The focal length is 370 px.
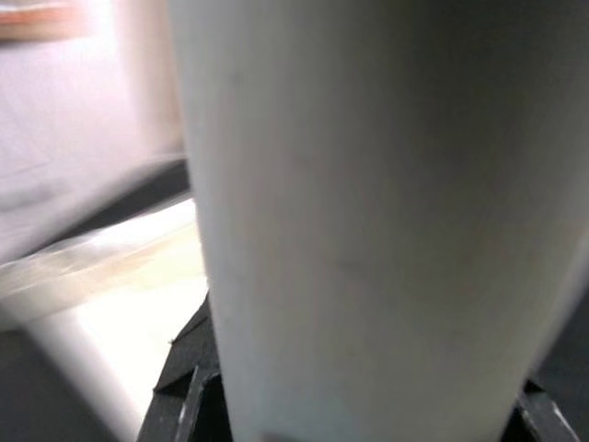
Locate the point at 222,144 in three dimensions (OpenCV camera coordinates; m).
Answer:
(-0.010, -0.011, 0.053)

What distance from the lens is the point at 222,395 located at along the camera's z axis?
2.56 inches

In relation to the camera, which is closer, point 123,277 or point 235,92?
point 235,92

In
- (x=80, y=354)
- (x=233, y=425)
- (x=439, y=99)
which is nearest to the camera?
(x=439, y=99)

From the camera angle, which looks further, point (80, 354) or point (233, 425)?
point (80, 354)

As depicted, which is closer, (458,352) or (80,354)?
(458,352)

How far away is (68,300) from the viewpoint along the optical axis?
0.30 meters

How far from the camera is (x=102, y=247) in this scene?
1.080ft

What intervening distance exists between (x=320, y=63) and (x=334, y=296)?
0.102 feet

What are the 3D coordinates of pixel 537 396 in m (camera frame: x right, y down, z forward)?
(0.043, 0.031, 0.066)

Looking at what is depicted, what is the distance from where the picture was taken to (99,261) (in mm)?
314

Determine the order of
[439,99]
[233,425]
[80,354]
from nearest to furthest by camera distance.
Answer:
[439,99] < [233,425] < [80,354]

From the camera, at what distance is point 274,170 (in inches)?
1.98

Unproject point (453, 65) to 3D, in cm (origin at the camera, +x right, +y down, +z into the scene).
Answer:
(1.9, -1.8, 4.4)

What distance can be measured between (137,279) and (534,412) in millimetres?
308

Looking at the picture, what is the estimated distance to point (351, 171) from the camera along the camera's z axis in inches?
1.87

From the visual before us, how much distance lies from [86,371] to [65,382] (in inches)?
0.69

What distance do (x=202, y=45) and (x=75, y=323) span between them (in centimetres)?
30.3

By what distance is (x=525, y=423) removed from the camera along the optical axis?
0.06 metres

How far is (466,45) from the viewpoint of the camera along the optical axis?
1.69 inches

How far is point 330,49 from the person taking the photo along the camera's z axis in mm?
45

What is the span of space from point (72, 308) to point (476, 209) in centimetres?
32.3

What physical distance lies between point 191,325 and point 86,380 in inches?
9.33
